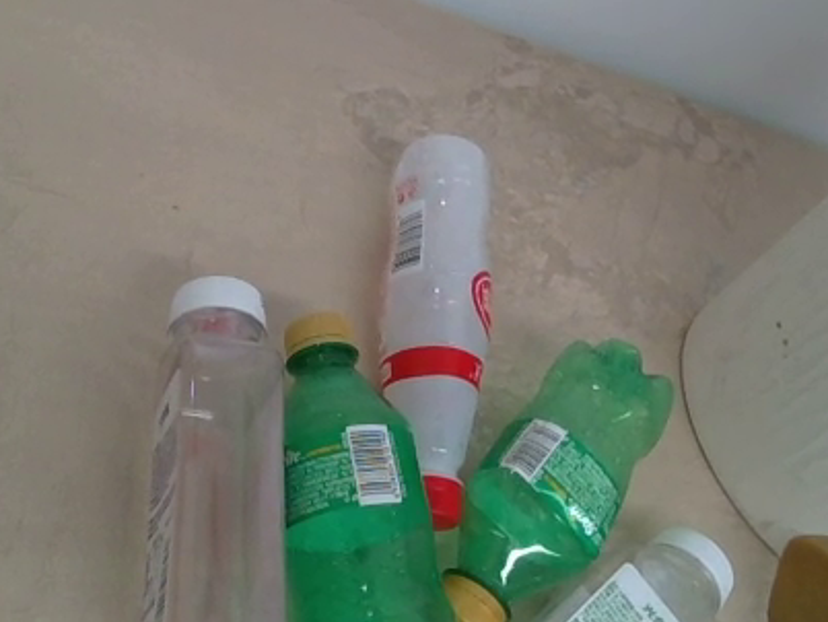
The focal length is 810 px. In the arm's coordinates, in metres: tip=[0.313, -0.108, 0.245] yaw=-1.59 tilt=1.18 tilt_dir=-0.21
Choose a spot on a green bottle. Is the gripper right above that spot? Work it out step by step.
Green bottle: pixel (546, 489)
Where the gripper would land: below the picture
Gap right in the picture ~ 0.159 m
Gap up in the picture ~ 0.114 m
Picture right, in the arm's axes = (cos(yaw), sin(yaw)) = (cos(-1.59), sin(-1.59)) = (-0.019, -1.000)
Picture up, in the arm's axes = (-sin(yaw), cos(yaw)) = (1.000, -0.019)
Move = gap right * picture right + gap up * picture up = 0.159 * (-0.019, -1.000) + 0.114 * (1.000, -0.019) = (0.111, -0.161) m
Target = tip + move = (0.313, -0.108) + (0.111, -0.161) = (0.424, -0.269) m
Distance to move = sqrt(0.111**2 + (-0.161)**2) = 0.196 m
Lined up (within 0.02 m)? 0.196 >= 0.02, so no
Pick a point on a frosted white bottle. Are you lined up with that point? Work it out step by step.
Frosted white bottle: pixel (437, 281)
Where the gripper would land: below the picture
Gap right in the picture ~ 0.114 m
Gap up in the picture ~ 0.212 m
Picture right, in the arm's axes = (cos(yaw), sin(yaw)) = (cos(-1.59), sin(-1.59)) = (-0.019, -1.000)
Picture up, in the arm's axes = (-sin(yaw), cos(yaw)) = (1.000, -0.019)
Move = gap right * picture right + gap up * picture up = 0.114 * (-0.019, -1.000) + 0.212 * (1.000, -0.019) = (0.210, -0.118) m
Target = tip + move = (0.313, -0.108) + (0.210, -0.118) = (0.523, -0.226) m
Distance to move = sqrt(0.210**2 + (-0.118)**2) = 0.241 m
Lined up (within 0.02 m)? 0.241 >= 0.02, so no
